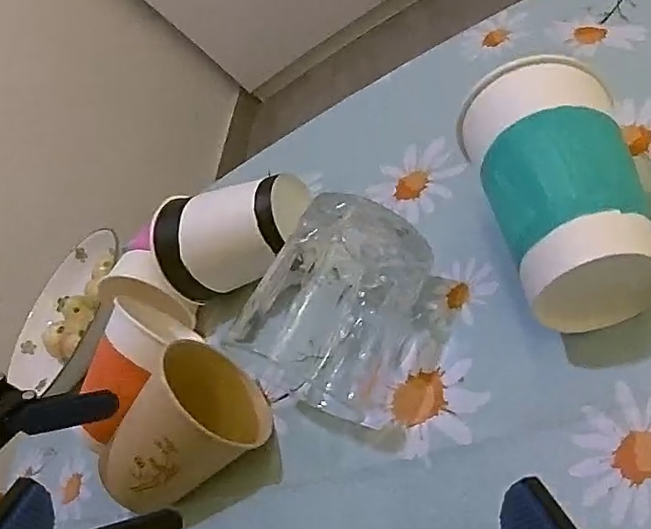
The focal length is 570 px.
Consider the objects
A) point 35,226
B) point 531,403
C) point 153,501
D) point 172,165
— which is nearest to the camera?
point 531,403

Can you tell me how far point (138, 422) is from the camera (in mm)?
270

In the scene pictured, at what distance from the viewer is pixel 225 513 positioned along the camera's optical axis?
28.1cm

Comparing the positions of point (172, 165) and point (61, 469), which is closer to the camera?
point (61, 469)

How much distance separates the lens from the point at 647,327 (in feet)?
0.64

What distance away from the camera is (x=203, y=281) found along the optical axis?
1.179 ft

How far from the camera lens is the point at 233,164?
1.54 meters

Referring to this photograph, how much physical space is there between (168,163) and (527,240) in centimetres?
126.3

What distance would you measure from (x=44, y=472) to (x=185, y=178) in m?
1.01

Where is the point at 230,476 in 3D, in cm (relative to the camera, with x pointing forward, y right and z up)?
(29.5, -5.2, -11.7)

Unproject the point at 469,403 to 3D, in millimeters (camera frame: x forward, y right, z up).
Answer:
(230, 62, -58)

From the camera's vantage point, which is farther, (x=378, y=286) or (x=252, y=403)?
(x=252, y=403)

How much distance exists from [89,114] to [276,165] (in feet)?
3.00

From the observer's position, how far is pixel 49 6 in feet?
3.91

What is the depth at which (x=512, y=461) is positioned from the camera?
0.20 metres

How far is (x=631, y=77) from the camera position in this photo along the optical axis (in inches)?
10.43

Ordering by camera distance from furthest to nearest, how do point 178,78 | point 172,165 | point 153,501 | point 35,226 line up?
1. point 178,78
2. point 172,165
3. point 35,226
4. point 153,501

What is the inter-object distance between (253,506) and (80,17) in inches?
55.08

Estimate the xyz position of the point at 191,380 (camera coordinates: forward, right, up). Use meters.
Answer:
(0.297, -0.073, -0.063)

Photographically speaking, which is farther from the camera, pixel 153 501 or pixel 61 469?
pixel 61 469

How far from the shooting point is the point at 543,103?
0.20 metres

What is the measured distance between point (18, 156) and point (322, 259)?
3.168 feet

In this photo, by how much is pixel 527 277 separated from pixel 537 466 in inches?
2.79
